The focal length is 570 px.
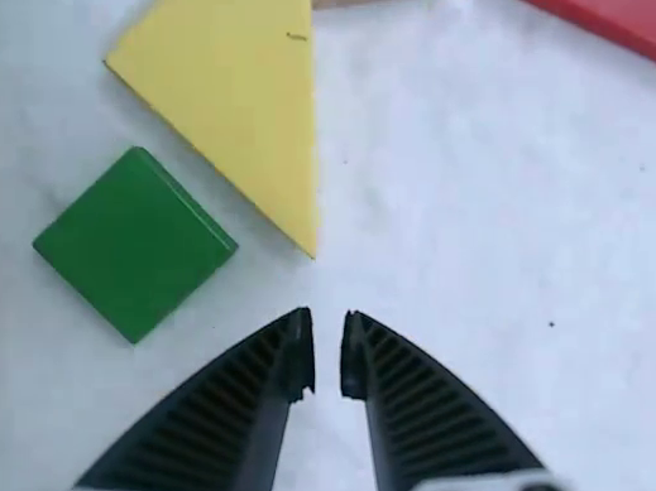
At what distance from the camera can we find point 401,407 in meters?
0.098

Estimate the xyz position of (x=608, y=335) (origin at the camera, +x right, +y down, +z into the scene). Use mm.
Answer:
(71, 23, 146)

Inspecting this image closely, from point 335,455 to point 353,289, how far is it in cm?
4.5

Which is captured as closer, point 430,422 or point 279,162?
point 430,422

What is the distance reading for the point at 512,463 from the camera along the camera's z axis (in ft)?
0.275

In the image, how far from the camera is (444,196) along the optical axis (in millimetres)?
141

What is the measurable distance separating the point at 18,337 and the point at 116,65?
7.4 centimetres

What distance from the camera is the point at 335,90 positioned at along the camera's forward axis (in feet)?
0.452

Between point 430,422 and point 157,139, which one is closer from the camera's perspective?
point 430,422

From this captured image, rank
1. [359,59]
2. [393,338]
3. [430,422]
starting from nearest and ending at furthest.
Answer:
1. [430,422]
2. [393,338]
3. [359,59]

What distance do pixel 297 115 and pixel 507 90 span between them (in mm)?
51

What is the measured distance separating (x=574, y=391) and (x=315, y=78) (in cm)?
10.3

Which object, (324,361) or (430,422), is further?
(324,361)

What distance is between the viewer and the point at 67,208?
0.137 meters

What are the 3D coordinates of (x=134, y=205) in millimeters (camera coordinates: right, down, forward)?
(-46, -10, 136)

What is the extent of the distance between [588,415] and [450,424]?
0.247 feet

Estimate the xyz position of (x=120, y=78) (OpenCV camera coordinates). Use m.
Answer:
(-0.048, -0.039, 0.133)

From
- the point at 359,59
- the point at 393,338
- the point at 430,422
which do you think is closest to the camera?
the point at 430,422

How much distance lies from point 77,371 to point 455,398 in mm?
100

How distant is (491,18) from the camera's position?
13.6 centimetres

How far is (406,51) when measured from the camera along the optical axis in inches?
5.38

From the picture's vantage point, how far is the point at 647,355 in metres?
0.147

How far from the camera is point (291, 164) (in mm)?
135
